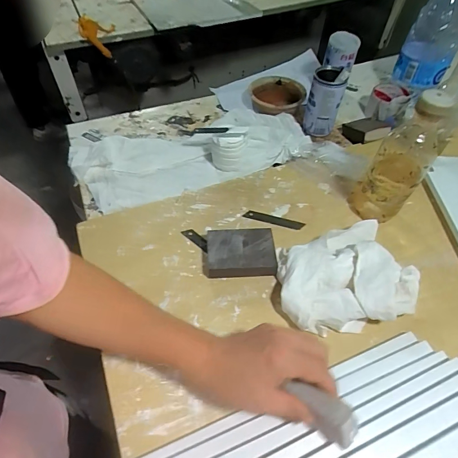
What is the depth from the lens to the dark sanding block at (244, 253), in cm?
50.3
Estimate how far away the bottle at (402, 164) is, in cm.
49.4
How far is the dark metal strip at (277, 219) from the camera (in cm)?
56.1
